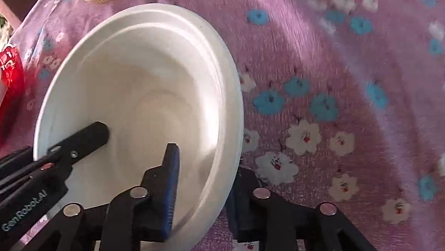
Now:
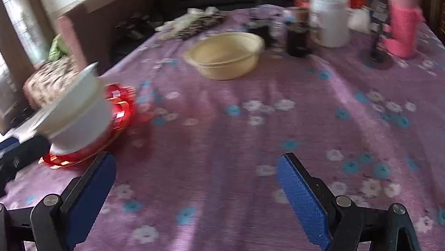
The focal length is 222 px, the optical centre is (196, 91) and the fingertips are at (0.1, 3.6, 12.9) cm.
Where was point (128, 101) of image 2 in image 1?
[12, 64]
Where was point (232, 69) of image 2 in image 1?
out of view
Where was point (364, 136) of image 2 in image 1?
[292, 49]
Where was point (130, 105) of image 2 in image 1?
[15, 68]
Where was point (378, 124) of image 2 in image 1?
[316, 30]
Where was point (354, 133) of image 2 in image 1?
[276, 46]
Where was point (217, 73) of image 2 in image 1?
out of view
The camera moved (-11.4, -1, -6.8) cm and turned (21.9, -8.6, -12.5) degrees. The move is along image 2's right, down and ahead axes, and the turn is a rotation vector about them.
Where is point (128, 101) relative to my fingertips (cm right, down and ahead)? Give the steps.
In image 1: (12, 64)
Lens distortion: too large to triangulate
Depth by eye ~ 35.4 cm
Right of the camera ~ -11.2 cm
Down from the camera ~ 1.6 cm
From the fingertips = (right, down, depth) - fingertips = (-11.2, 1.6, 35.4) - (0.1, 3.6, 12.9) = (-11.3, -2.0, 22.5) cm
Would closing now pinch that exact spot? no
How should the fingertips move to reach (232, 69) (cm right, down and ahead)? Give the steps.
In image 1: out of view, so can't triangulate
Depth by eye ~ 37.4 cm
Right of the camera ~ 6.3 cm
Down from the camera ~ -3.9 cm
From the fingertips = (right, down, depth) - fingertips = (6.3, -3.9, 37.4) - (0.1, 3.6, 12.9) = (6.2, -7.5, 24.5) cm
Would closing now pinch that exact spot? no
